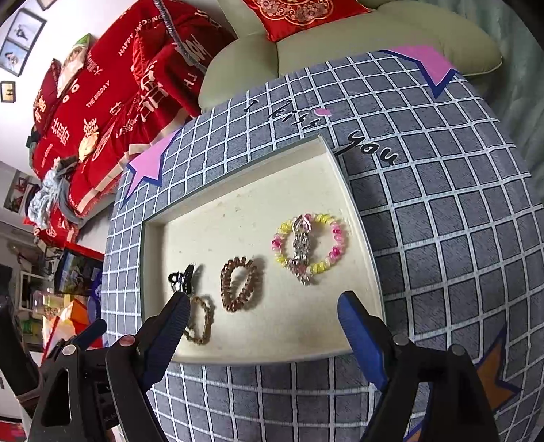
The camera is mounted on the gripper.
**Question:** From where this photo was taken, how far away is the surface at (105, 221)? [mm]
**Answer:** 1545

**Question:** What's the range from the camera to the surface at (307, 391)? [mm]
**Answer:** 174

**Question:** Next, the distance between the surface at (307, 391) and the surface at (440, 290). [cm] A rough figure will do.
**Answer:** 16

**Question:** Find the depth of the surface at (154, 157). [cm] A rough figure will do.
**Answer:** 44

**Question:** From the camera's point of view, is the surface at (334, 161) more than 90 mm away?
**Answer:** yes

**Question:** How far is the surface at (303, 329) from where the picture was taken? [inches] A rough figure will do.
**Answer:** 8

